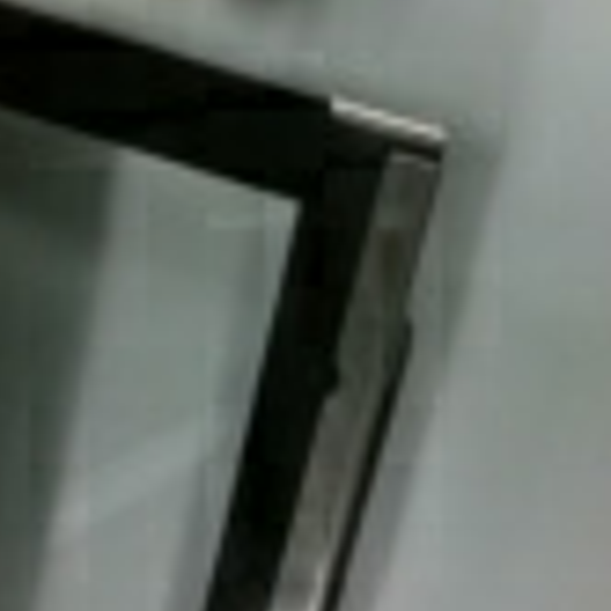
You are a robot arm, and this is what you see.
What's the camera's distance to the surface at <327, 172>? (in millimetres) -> Approximately 253 millimetres.
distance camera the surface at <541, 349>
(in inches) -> Approximately 11.9 inches.
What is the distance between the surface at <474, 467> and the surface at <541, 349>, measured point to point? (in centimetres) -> Approximately 4.0 centimetres.
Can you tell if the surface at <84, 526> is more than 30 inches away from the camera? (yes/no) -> No.
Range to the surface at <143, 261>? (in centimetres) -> Approximately 31.9 centimetres.
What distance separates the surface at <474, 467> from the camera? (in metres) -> Approximately 0.316 metres.
